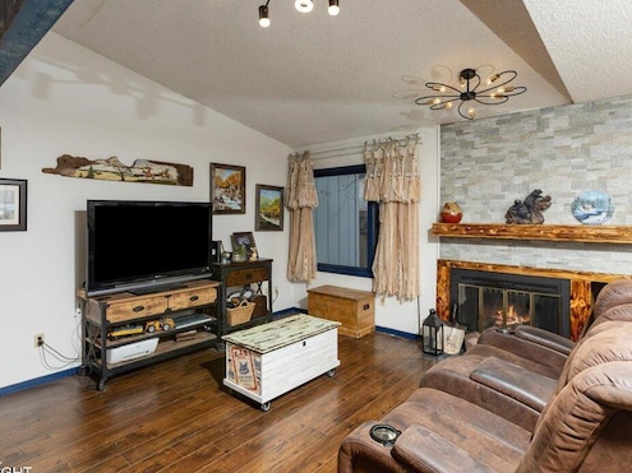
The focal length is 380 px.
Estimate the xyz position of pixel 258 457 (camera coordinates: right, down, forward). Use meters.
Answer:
(-0.34, 1.28, 2.22)

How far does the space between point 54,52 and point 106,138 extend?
30.0 inches

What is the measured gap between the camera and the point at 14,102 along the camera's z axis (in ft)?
9.22

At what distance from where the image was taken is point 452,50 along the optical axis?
264cm

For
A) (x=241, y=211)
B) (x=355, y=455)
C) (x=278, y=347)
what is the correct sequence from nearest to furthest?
(x=355, y=455), (x=278, y=347), (x=241, y=211)

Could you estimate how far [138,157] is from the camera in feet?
11.8

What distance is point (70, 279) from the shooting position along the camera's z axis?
3195 millimetres

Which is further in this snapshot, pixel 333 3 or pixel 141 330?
pixel 141 330

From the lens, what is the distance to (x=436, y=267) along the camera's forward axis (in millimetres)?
4127

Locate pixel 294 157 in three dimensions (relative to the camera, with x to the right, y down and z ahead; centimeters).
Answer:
(-30, -109, 512)

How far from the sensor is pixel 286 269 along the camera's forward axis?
5.26m

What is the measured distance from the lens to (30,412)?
2.62 meters

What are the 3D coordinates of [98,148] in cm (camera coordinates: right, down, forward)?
(-197, -80, 331)

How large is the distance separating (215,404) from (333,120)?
3024mm

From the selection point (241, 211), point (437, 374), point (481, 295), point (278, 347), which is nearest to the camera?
point (437, 374)

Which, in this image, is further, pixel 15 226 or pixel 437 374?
pixel 15 226

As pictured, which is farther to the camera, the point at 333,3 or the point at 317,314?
the point at 317,314

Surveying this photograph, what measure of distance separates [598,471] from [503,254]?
287cm

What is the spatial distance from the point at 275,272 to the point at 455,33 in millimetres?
3513

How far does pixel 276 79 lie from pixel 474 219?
2370mm

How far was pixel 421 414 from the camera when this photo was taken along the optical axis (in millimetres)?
1827

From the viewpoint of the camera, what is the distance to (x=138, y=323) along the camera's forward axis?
332 cm

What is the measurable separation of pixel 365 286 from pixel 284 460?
9.09 ft
